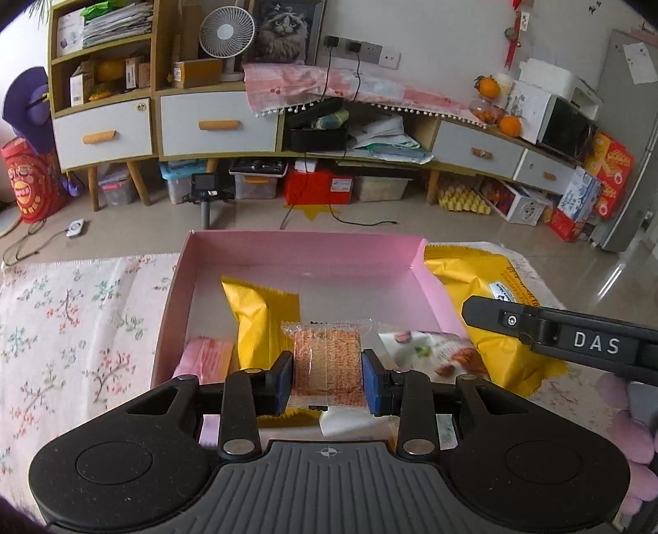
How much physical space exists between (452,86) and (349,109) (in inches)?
22.22

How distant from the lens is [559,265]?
3.783ft

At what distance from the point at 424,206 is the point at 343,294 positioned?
3.354 feet

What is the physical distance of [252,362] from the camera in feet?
0.592

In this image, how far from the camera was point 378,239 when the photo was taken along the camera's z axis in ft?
1.054

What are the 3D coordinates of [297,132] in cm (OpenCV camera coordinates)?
(-9.9, -46.2, 85.1)

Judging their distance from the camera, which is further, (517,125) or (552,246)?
(552,246)

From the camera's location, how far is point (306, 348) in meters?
0.146

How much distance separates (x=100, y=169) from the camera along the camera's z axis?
0.796m

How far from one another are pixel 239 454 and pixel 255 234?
254 millimetres

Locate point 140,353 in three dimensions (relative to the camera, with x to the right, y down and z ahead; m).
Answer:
(-0.163, 0.060, 0.222)

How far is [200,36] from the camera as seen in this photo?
65.0cm

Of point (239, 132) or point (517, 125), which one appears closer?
point (239, 132)

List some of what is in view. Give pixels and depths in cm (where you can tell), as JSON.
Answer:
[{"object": "clear-wrapped orange cracker pack", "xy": [328, 362]}, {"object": "white snack bag", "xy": [436, 353], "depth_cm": 20.1}, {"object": "pink box", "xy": [304, 251], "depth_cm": 31.4}, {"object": "pink packet", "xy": [208, 355], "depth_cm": 19.2}, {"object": "yellow packet", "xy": [259, 321], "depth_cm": 20.1}, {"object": "low cabinet", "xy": [214, 123], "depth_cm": 76.5}]

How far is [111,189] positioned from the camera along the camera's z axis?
2.738 feet

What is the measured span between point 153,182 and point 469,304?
1.097m

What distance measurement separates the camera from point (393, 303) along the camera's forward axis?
31.1cm

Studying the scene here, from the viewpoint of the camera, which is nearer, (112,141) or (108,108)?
(108,108)
